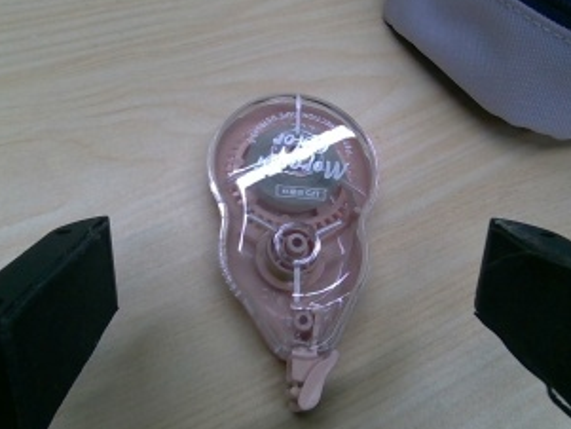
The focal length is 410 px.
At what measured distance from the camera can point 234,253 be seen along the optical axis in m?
0.117

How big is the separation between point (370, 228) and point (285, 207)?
0.031 meters

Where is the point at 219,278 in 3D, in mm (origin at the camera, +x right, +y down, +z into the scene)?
(-20, 19, 119)

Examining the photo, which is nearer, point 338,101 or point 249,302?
point 249,302

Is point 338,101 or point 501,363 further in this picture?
point 338,101

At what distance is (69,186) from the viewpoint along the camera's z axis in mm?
125

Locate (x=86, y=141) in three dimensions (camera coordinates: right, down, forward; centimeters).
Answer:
(-6.7, -2.5, 13.3)

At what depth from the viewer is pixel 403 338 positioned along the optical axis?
0.392 feet

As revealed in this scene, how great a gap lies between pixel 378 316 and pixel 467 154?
0.073m

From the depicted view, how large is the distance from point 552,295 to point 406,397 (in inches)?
2.07

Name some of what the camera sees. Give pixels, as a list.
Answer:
- pink see-through correction tape dispenser [293,236]

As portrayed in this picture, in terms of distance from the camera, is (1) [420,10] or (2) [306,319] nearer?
(2) [306,319]

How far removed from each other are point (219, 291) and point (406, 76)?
0.116 m

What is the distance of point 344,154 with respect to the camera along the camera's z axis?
0.424ft

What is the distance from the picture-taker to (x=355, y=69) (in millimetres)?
167

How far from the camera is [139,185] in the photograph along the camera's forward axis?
0.129m

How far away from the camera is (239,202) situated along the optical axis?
12.3 cm

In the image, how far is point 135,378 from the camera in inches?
4.07
